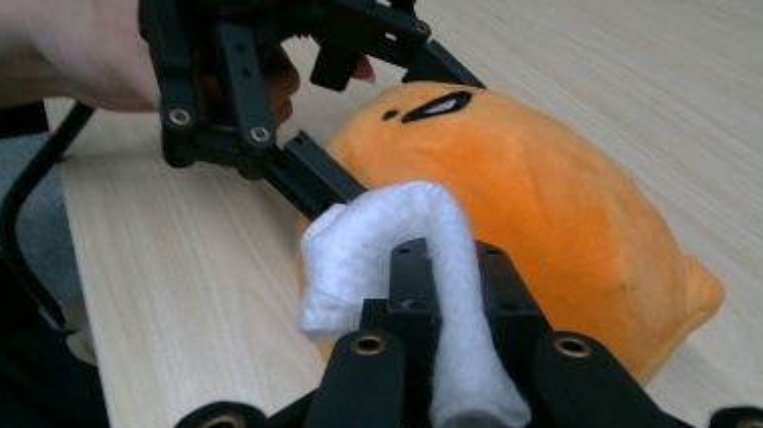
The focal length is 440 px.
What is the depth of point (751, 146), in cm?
26.5
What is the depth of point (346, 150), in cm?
15.2
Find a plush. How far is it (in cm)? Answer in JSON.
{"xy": [554, 204], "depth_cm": 12.2}
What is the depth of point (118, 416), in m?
0.18
